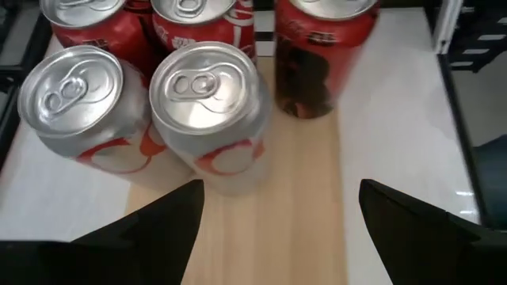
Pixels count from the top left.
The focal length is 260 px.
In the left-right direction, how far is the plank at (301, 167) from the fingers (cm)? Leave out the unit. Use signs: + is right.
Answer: 3.1
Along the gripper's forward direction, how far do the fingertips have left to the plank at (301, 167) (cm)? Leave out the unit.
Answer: 11.9
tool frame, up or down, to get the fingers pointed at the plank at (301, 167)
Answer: down
